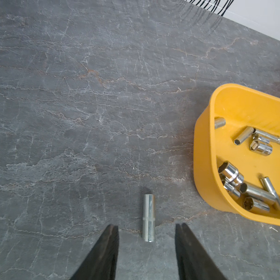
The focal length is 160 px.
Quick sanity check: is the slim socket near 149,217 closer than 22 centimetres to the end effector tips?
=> Yes.
